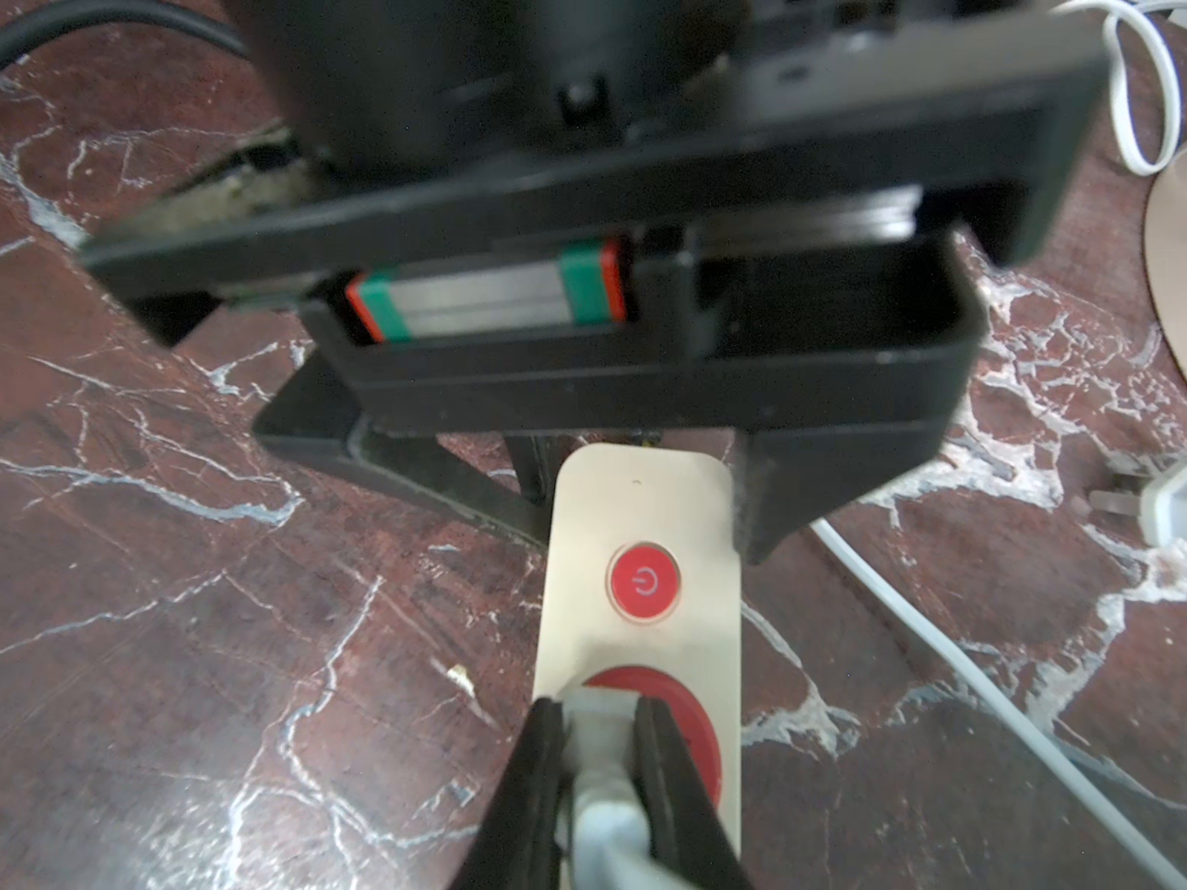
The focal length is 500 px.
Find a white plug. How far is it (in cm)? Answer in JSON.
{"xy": [606, 802], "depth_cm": 6.7}
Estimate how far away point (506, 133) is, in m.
0.045
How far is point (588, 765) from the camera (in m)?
0.075
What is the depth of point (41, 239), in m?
0.157
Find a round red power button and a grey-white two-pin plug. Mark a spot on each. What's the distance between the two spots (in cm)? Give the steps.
Round red power button: at (643, 581), depth ≈ 11.5 cm
Grey-white two-pin plug: at (1184, 500), depth ≈ 14.5 cm
Difference across the image ≈ 16.1 cm
Depth difference = 14.5 - 11.5 = 3.0 cm
Total distance = √(difference across the image² + depth difference²) = √(16.1² + 3.0²) = 16.4 cm
